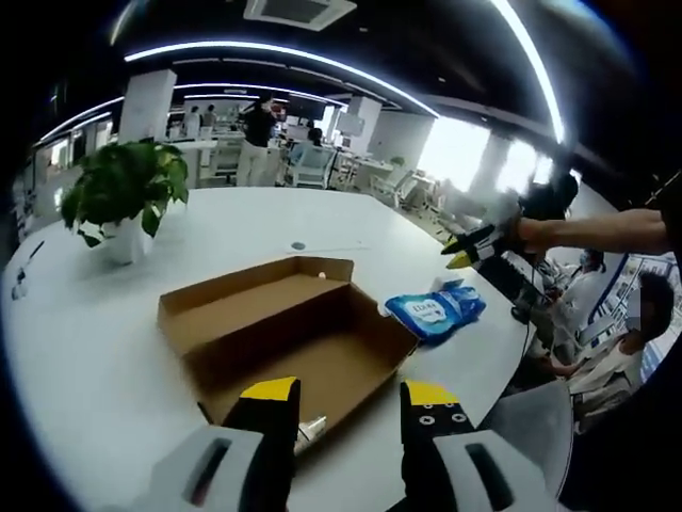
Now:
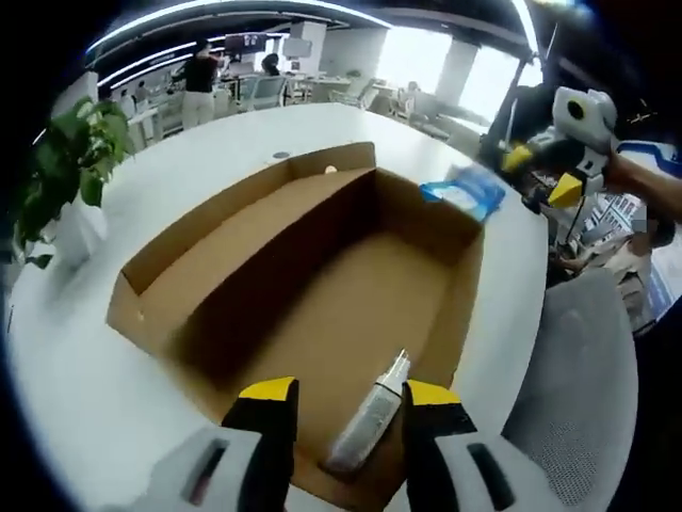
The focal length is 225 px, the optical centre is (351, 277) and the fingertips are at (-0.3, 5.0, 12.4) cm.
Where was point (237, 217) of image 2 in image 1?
[251, 291]
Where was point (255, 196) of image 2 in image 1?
[268, 279]
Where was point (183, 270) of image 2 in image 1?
[205, 314]
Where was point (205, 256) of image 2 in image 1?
[221, 310]
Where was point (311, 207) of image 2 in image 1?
[301, 301]
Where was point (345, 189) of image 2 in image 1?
[326, 294]
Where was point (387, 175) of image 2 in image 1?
[357, 291]
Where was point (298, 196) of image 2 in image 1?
[296, 289]
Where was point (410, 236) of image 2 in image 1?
[368, 339]
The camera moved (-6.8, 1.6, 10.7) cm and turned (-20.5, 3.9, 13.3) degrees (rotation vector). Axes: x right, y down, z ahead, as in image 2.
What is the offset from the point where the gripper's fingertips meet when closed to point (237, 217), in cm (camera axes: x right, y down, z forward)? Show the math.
Same point in image 1: (251, 291)
Lens distortion: too large to triangulate
Depth ≈ 25.1 cm
Right of the camera ≈ -14.4 cm
Down from the camera ≈ -7.7 cm
Offset = (right, down, depth) − fingertips = (-14.4, -7.7, 25.1) − (-0.3, 5.0, 12.4) = (-14.1, -12.7, 12.7) cm
Between the fingers? no
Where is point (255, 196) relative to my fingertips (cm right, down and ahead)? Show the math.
Same point in image 1: (268, 279)
Lens distortion: too large to triangulate
Depth ≈ 28.6 cm
Right of the camera ≈ -13.7 cm
Down from the camera ≈ -11.6 cm
Offset = (right, down, depth) − fingertips = (-13.7, -11.6, 28.6) − (-0.3, 5.0, 12.4) = (-13.4, -16.6, 16.2) cm
Between the fingers? no
